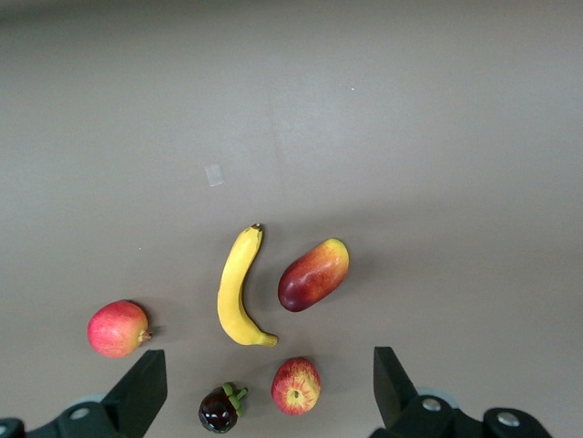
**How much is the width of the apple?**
The true width of the apple is 67 millimeters.

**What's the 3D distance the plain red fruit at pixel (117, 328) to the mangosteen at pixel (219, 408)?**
The straight-line distance between the plain red fruit and the mangosteen is 190 millimeters.

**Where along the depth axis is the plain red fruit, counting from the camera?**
The plain red fruit is at a depth of 489 millimeters.

